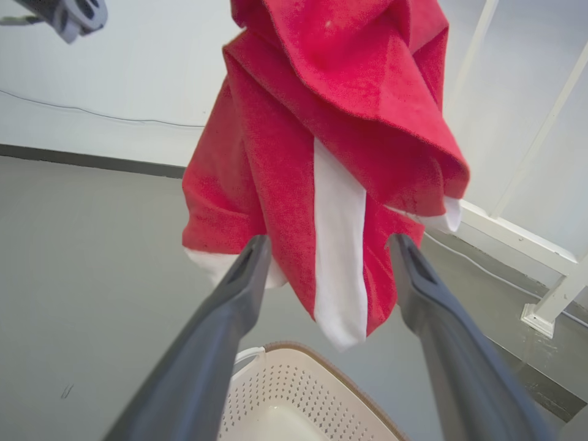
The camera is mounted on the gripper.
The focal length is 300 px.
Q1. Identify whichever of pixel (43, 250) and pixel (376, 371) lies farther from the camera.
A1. pixel (43, 250)

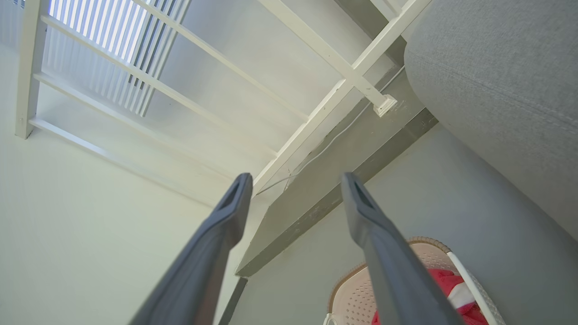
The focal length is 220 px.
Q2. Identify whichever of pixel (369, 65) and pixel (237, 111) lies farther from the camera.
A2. pixel (237, 111)

